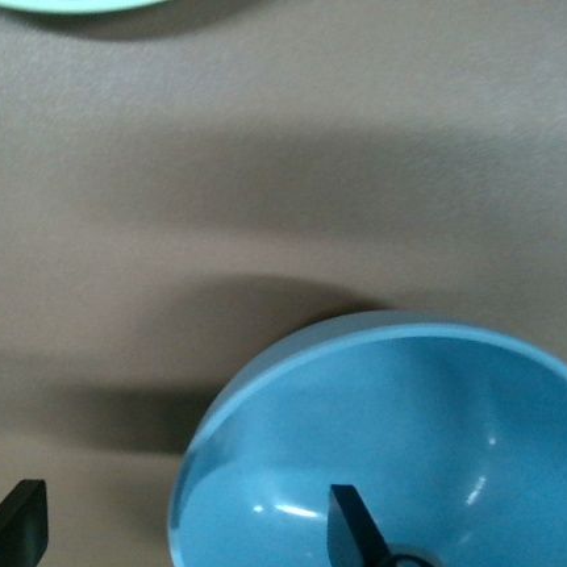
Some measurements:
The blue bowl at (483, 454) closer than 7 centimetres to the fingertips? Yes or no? No
